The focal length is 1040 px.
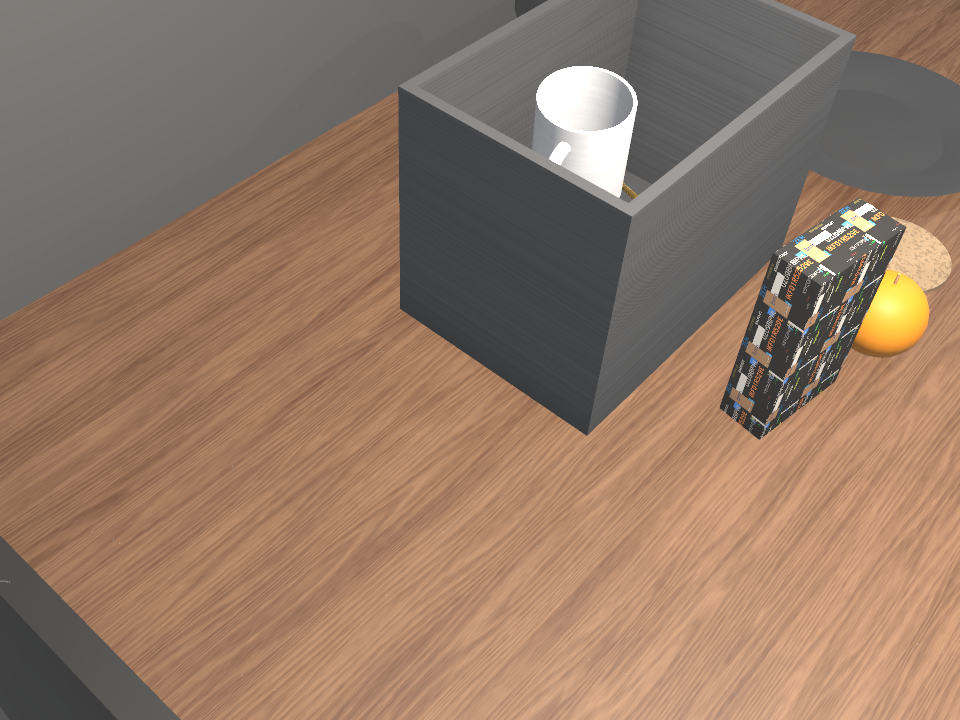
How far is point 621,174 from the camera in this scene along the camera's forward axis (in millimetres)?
789

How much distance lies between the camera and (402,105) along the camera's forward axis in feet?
2.41

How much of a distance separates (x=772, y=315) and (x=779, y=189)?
0.17 metres

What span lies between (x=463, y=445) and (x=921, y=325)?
0.38 metres

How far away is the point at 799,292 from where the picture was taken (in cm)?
70.6

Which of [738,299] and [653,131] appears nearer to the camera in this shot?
[738,299]

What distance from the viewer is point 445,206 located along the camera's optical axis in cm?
76.5

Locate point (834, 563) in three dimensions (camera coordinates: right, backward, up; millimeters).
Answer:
(252, -740, -145)

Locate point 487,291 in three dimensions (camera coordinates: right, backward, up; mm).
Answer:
(6, -789, 52)

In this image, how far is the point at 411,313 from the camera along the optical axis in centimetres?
88.0

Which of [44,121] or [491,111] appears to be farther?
[44,121]

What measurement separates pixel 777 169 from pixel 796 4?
550 mm

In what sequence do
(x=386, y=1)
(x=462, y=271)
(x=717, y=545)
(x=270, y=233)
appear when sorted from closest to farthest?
(x=717, y=545) < (x=462, y=271) < (x=270, y=233) < (x=386, y=1)

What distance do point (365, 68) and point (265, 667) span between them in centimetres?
87.0

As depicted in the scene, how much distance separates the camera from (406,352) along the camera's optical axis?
0.85 m

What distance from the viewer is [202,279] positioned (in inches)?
35.43

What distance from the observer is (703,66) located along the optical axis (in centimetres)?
90.0
